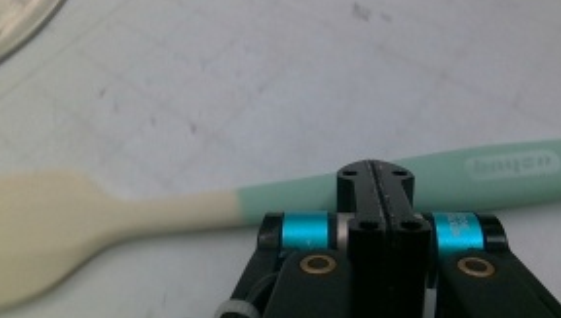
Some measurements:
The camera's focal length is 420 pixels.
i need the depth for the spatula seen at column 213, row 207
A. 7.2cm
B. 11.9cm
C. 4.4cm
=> B
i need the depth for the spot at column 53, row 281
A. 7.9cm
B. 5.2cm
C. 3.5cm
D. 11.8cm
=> D
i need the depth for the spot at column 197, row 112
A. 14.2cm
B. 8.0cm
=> A
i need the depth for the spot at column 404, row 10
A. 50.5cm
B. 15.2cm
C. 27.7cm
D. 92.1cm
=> B
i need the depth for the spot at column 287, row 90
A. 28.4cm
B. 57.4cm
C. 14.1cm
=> C
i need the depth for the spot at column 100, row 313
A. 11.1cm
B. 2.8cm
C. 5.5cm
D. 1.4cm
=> A
